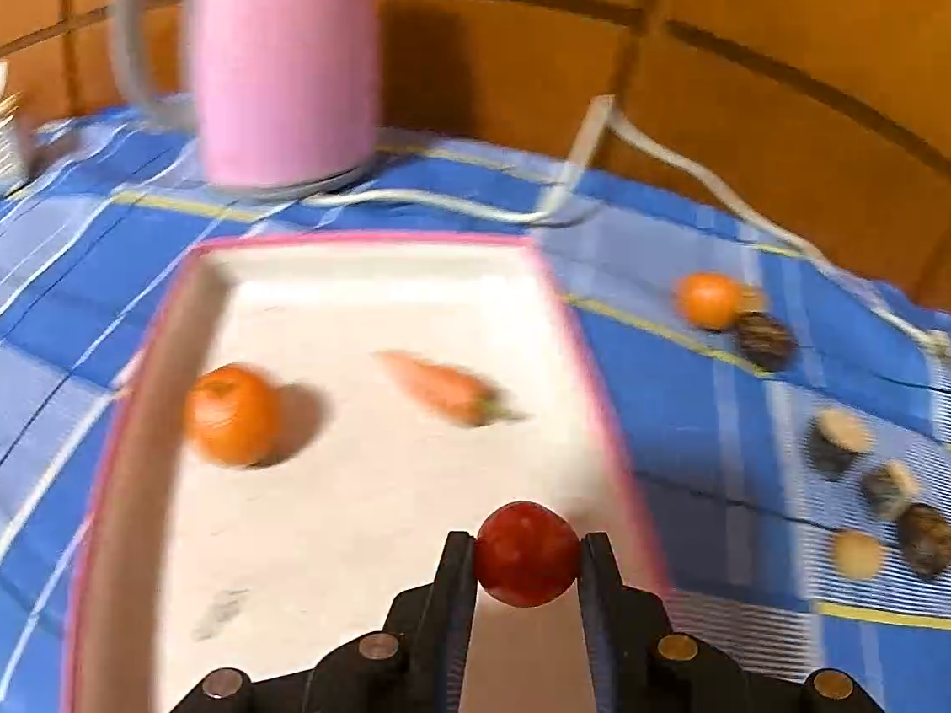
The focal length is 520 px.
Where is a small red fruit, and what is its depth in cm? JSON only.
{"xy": [526, 553], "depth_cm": 11.2}
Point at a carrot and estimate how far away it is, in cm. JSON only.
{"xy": [440, 387], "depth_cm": 21.2}
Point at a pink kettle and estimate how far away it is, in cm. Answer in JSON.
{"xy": [285, 34], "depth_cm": 23.4}
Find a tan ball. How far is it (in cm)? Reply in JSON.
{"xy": [857, 553], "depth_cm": 20.3}
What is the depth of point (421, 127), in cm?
44.9
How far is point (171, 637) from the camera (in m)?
0.14
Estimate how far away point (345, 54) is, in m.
0.27
